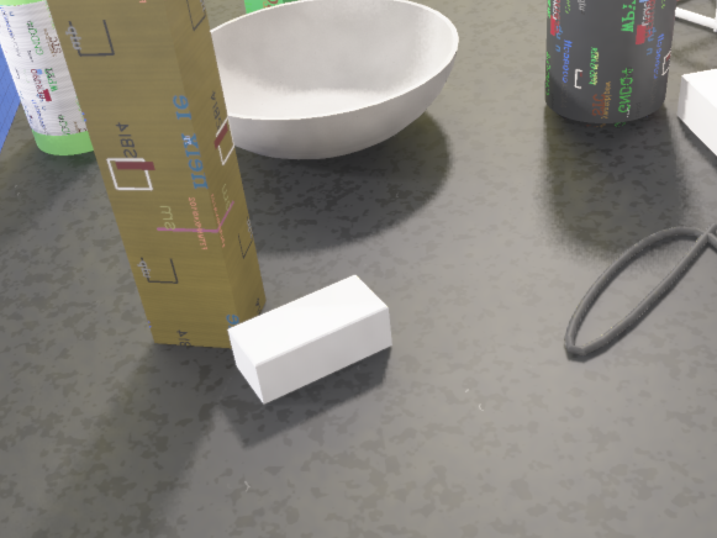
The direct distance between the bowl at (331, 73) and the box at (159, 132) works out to 0.293 m.
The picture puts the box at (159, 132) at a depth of 0.362 m.
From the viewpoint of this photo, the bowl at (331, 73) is 0.637 m away.
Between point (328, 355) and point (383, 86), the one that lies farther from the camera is point (383, 86).
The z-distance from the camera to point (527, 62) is 0.642 m.
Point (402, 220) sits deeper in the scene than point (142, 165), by 0.129 m.
